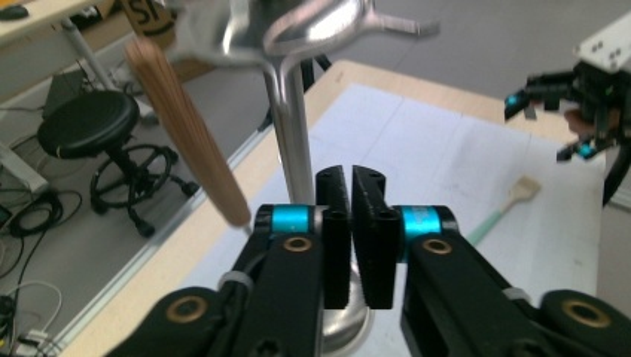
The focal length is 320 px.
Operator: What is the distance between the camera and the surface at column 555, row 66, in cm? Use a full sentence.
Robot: The surface at column 555, row 66 sits 170.9 cm from the camera.
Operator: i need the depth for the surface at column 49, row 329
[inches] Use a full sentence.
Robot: The camera is separated from the surface at column 49, row 329 by 42.3 in.
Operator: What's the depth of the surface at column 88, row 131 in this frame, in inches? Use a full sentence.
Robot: Seen from the camera, the surface at column 88, row 131 lies at a depth of 39.9 in.
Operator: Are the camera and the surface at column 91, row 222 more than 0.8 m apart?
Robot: yep
